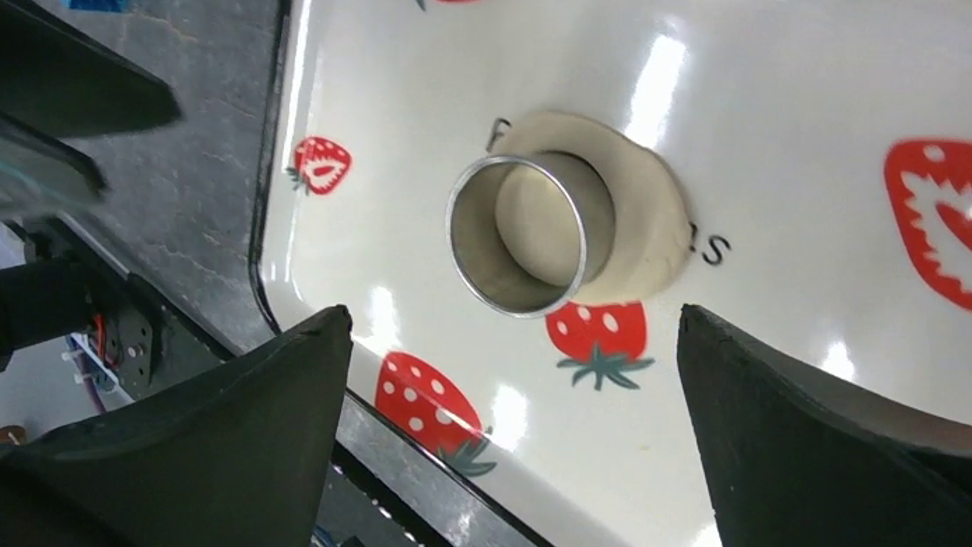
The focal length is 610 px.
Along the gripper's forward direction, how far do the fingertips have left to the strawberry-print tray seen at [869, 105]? About 66 mm.
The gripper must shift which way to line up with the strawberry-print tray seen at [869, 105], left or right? Right.
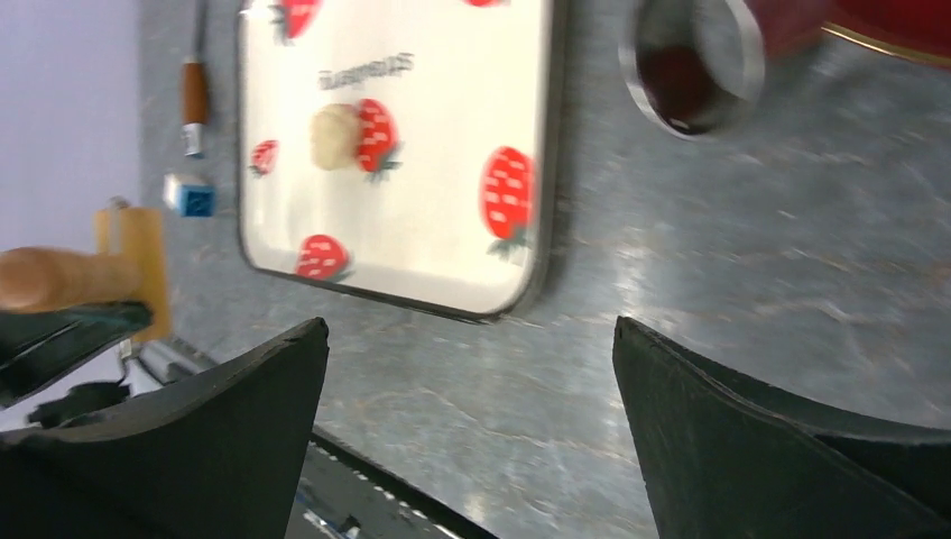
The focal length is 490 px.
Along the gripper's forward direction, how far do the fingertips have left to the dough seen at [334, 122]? About 216 mm.
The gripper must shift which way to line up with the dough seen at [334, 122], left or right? Left.
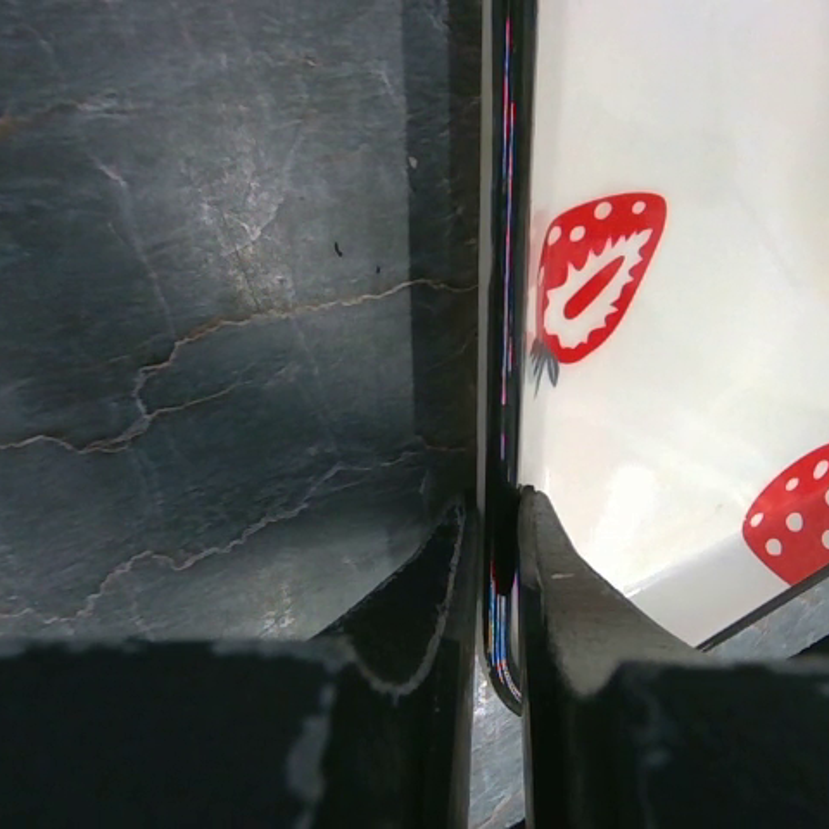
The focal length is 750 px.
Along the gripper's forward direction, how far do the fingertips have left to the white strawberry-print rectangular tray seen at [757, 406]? About 48 mm.
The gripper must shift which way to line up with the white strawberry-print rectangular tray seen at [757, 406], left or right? Right.
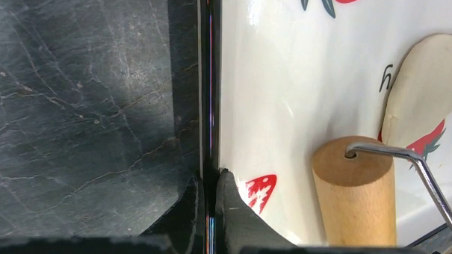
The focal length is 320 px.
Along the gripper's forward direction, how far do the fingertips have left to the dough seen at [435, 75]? About 83 mm.
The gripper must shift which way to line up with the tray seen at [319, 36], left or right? Right.
